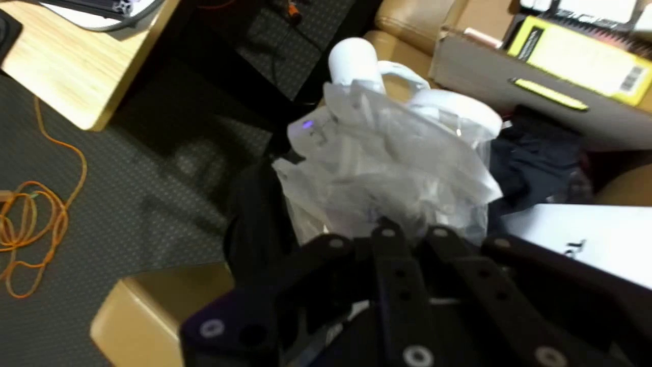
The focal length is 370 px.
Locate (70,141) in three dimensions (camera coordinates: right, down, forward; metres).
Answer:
(-1.075, -0.176, 1.557)

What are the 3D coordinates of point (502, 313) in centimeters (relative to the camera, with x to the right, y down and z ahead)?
(3.9, 2.9, 8.3)

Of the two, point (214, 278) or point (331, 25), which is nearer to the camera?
point (214, 278)

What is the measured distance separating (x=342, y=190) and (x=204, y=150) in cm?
130.4

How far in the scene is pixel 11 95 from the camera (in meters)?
1.694

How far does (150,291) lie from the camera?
0.555 m

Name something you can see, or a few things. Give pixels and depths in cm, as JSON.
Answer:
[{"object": "yellow package", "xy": [581, 58], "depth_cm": 59.4}]

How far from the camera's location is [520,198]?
21.80 inches

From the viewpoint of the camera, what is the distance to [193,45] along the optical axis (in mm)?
655

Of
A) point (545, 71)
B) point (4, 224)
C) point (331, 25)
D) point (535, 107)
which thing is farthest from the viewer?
point (4, 224)

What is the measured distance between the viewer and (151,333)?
51.9 centimetres

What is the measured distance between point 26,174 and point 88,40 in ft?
4.658

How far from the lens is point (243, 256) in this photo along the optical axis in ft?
2.044

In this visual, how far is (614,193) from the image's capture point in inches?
20.64

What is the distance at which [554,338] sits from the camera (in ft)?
0.242

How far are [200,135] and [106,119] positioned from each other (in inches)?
33.75

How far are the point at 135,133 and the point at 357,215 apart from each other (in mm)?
1541

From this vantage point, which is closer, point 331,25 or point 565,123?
point 565,123
